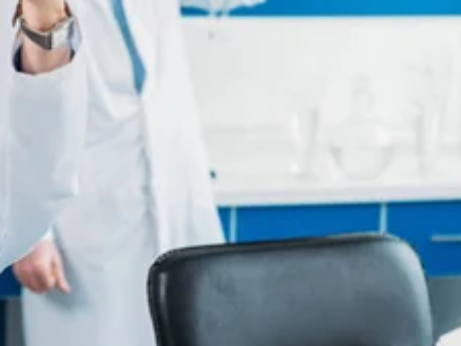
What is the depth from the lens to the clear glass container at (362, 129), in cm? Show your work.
Edges: (353, 79), (389, 164)
Physical size parallel to the image plane ~ 22.4 cm
Size in pixels = sqrt((389 - 353)**2 + (164 - 79)**2) = 92 px
Focal length ~ 1540 px
Distance = focal length * physical size / size in pixels = 1540 * 22.4 / 92 = 375.0 cm
